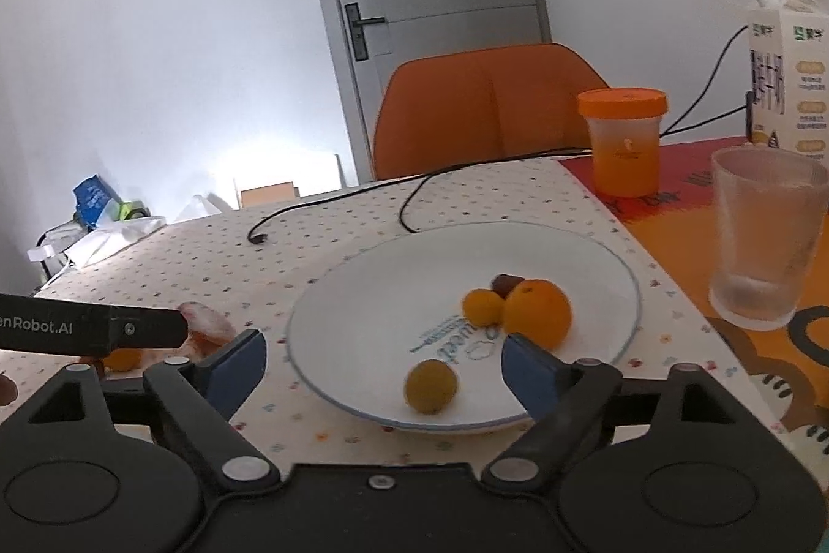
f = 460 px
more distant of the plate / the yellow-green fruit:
plate
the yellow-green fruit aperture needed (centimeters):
2.8
